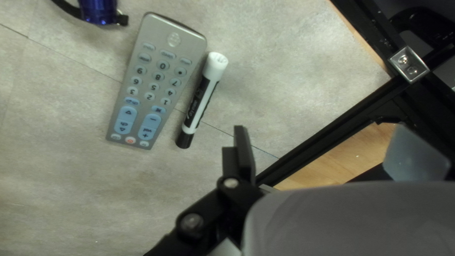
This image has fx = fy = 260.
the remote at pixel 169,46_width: 47 millimeters
